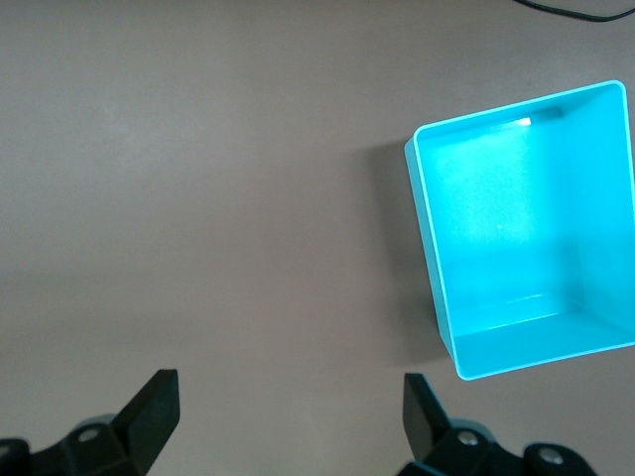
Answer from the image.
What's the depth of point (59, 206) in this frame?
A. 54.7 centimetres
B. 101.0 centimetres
A. 54.7 centimetres
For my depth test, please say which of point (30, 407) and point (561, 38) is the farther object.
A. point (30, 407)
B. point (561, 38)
A. point (30, 407)
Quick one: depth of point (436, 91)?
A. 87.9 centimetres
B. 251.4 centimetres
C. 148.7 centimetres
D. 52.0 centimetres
D. 52.0 centimetres
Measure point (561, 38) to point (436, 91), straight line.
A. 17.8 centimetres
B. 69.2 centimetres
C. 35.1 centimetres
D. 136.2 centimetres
A. 17.8 centimetres
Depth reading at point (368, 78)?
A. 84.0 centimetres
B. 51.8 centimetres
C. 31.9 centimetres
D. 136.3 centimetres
B. 51.8 centimetres
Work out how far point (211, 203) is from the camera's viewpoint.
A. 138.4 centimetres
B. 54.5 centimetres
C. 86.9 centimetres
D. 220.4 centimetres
B. 54.5 centimetres
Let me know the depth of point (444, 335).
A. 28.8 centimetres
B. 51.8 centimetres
B. 51.8 centimetres
